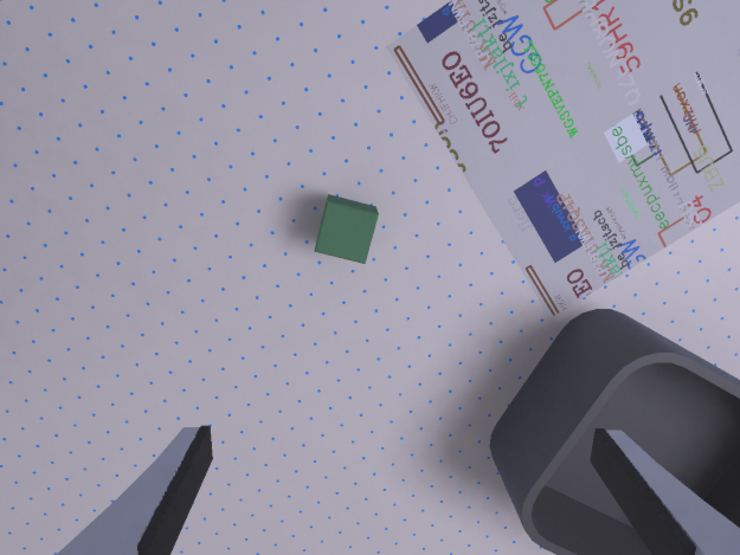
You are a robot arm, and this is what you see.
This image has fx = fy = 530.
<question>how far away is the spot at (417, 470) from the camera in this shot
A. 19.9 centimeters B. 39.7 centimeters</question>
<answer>B</answer>
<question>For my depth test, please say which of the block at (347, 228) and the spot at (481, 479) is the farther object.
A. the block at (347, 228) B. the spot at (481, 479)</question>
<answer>B</answer>
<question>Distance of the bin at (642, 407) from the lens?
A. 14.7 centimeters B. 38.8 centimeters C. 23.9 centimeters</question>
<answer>B</answer>
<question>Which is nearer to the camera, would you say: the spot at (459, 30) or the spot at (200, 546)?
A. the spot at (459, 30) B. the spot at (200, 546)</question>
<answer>A</answer>
